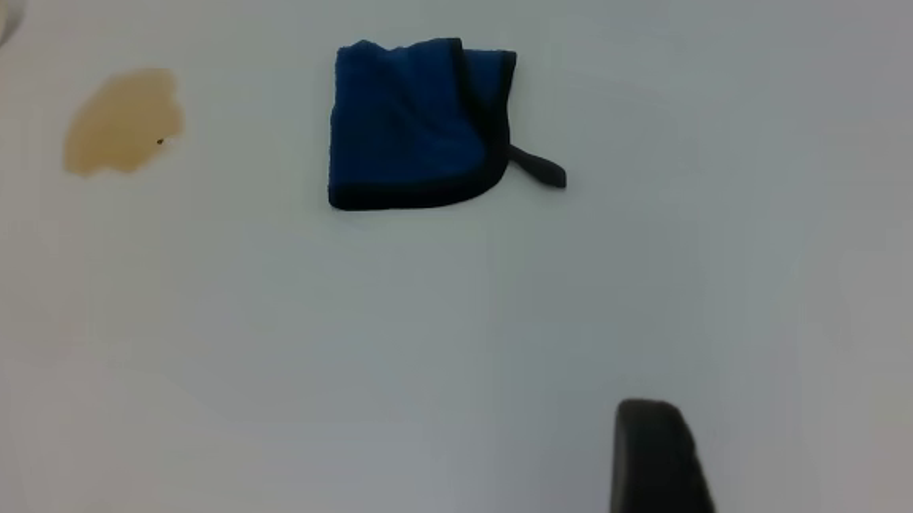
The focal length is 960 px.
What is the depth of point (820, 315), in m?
0.501
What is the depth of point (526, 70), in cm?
60.6
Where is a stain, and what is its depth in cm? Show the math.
Pixel: (127, 119)
Edges: (70, 125), (183, 117)
Span in pixels = √((183 - 70)² + (125 - 117)²) = 113 px
Actual span ≈ 6.9 cm
Depth = focal length × actual span / span in pixels = 960 × 6.9 / 113 = 58.6 cm
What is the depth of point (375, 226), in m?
0.546
